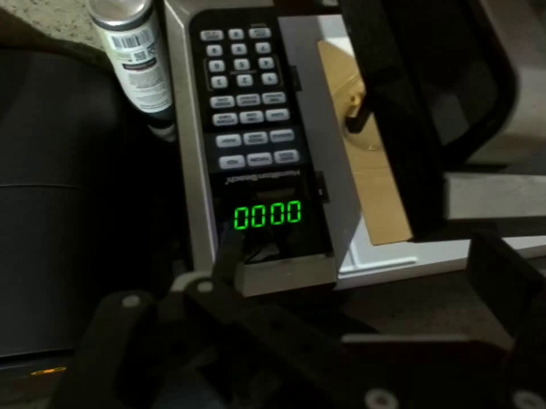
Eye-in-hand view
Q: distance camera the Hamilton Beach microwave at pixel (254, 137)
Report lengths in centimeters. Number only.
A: 29.2
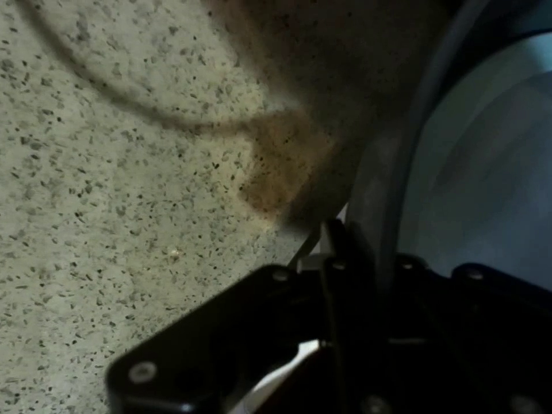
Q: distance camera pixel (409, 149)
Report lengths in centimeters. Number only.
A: 12.0
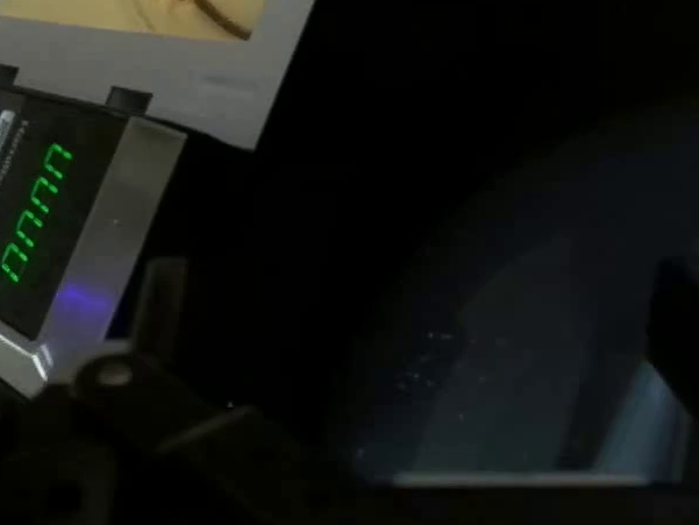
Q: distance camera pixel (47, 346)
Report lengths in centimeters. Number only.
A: 23.5
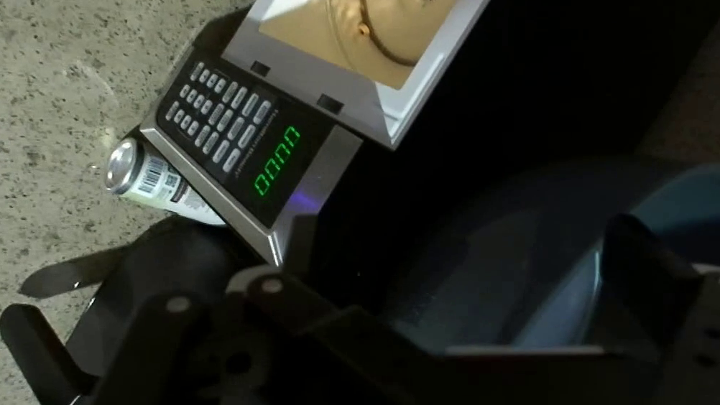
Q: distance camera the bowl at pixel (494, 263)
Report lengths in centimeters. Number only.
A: 28.5
